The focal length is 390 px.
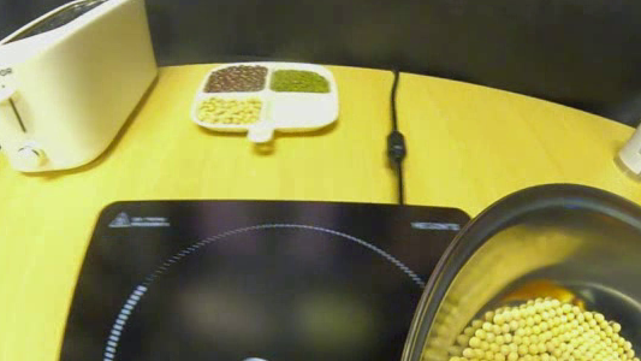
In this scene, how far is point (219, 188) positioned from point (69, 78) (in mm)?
178

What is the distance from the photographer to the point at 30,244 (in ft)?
0.84

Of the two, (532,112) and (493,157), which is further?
(532,112)

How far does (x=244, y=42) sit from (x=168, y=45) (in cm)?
10.4

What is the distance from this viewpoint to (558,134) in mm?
469

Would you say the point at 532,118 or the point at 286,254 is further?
the point at 532,118

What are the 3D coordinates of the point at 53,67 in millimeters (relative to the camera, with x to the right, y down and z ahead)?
(-211, -120, 247)

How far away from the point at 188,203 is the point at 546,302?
240 millimetres

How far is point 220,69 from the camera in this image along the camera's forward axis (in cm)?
46.6

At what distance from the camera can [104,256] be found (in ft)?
0.69

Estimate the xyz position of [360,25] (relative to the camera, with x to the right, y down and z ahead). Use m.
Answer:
(0.048, -0.236, 0.471)

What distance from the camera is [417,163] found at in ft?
1.23

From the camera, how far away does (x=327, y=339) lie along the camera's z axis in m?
0.18

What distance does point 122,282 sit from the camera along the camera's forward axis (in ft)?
0.65

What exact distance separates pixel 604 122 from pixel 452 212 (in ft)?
1.66

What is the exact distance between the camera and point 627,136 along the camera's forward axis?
0.52 meters

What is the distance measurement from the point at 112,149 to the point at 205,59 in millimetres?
220

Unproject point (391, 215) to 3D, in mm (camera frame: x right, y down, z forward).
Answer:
(48, 26, 256)

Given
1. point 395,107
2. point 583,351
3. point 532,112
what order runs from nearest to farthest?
point 583,351 → point 395,107 → point 532,112

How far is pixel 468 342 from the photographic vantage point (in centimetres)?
17.1

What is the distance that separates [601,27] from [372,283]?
54.6 cm

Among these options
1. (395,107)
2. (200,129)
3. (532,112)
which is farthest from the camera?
(532,112)
